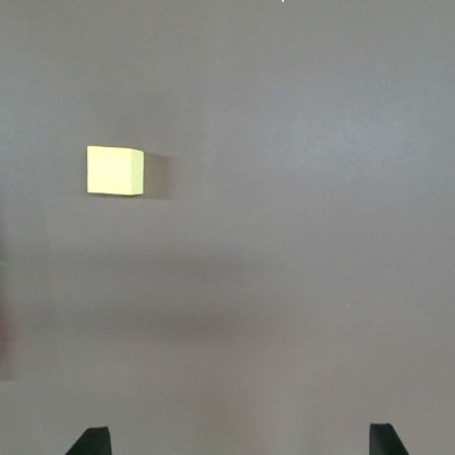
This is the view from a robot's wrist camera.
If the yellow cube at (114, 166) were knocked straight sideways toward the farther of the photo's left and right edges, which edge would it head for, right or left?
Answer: right
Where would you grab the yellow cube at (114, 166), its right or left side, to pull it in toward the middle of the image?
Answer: right
